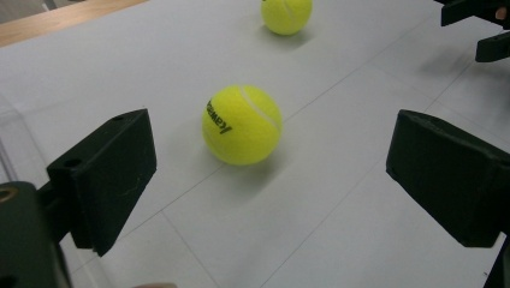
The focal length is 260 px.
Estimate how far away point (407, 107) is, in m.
0.298
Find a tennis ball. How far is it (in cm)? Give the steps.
Pixel: (241, 117)
Endpoints: (241, 85), (241, 165)
Apparent size = 165 − 85 = 80 px
Physical size ≈ 6.2 cm
Depth = focal length × physical size ÷ apparent size = 260 × 6.2 ÷ 80 = 20.1 cm
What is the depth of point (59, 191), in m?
0.061
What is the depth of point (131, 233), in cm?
19.4
